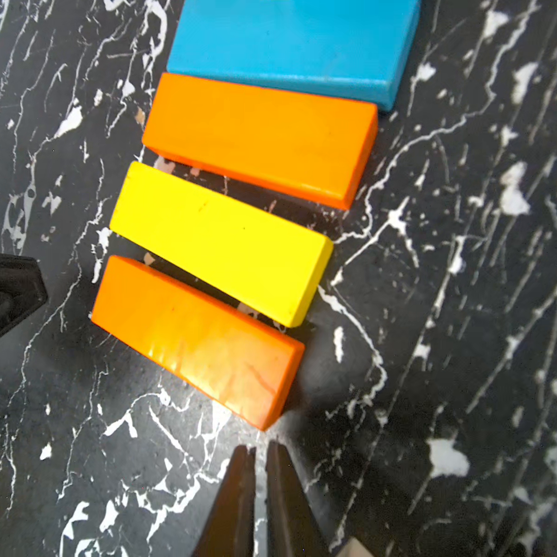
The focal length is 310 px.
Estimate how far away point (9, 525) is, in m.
0.165
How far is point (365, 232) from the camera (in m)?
0.107
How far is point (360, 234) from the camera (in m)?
0.107
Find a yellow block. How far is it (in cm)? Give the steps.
Pixel: (245, 250)
Edge pixels: (201, 279), (234, 200)
Apparent size = √((234 - 201)² + (279 - 200)²) = 86 px
True size ≈ 2.8 cm
Depth = focal length · true size / apparent size = 310 · 2.8 / 86 = 10.1 cm
